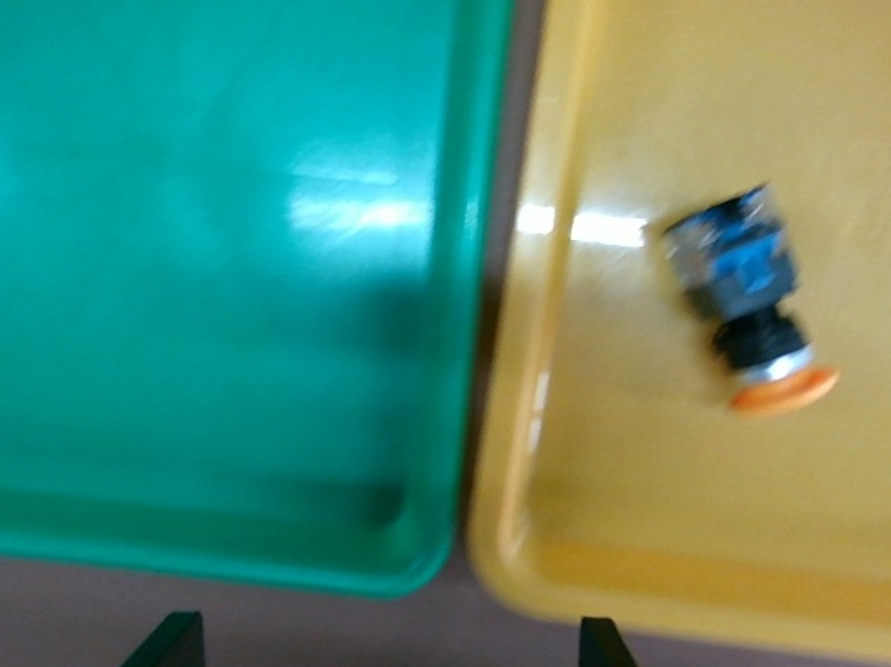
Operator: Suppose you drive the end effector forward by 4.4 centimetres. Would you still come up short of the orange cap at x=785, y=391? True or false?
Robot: true
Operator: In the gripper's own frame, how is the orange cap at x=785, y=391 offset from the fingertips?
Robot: right 13.9 centimetres, up 5.4 centimetres, forward 7.7 centimetres
